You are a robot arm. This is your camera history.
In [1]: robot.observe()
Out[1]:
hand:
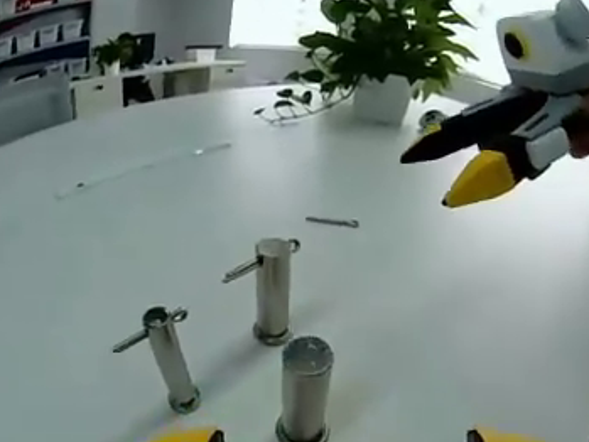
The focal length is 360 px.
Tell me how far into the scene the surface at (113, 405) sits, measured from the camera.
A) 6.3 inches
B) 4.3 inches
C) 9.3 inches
A) 6.3 inches

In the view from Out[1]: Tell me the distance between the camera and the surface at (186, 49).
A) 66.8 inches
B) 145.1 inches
B) 145.1 inches

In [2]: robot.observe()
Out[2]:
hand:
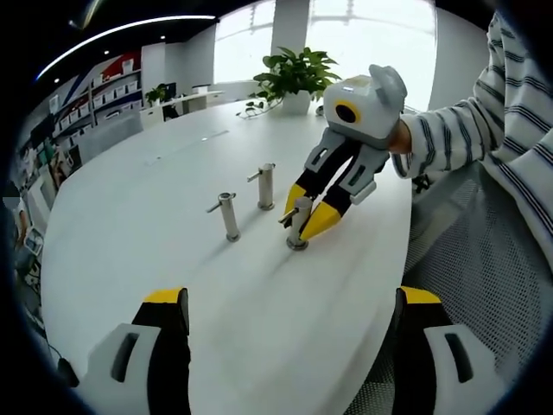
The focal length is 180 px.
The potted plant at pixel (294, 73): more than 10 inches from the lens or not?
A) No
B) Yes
B) Yes

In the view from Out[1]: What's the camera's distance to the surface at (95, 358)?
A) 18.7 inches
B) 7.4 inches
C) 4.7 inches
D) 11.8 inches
B) 7.4 inches

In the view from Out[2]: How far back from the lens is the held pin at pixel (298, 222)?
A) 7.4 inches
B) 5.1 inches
A) 7.4 inches

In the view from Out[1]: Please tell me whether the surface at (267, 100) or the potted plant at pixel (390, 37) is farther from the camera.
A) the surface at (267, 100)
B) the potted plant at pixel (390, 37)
A) the surface at (267, 100)

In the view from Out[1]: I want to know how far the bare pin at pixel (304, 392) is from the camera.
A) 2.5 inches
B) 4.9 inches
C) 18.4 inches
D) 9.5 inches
B) 4.9 inches

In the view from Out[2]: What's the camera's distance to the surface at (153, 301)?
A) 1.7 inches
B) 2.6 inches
B) 2.6 inches

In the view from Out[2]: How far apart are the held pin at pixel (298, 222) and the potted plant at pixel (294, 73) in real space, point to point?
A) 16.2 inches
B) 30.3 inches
B) 30.3 inches

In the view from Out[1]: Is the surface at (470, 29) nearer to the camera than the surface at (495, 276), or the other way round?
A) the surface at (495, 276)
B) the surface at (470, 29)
A) the surface at (495, 276)

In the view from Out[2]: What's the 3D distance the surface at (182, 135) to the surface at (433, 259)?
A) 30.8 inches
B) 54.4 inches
A) 30.8 inches

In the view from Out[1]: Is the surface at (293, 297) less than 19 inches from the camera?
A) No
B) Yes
B) Yes

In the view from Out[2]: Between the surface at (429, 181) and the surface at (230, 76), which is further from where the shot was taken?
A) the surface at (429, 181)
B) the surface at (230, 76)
B) the surface at (230, 76)

